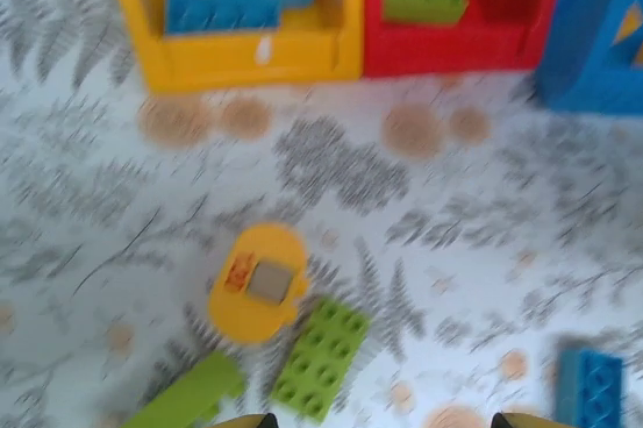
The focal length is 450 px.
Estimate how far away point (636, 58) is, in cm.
33.6
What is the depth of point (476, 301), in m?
0.28
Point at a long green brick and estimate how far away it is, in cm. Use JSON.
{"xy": [190, 401], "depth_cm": 20.8}
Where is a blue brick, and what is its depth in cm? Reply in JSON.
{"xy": [590, 376], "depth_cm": 26.3}
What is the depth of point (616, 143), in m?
0.33
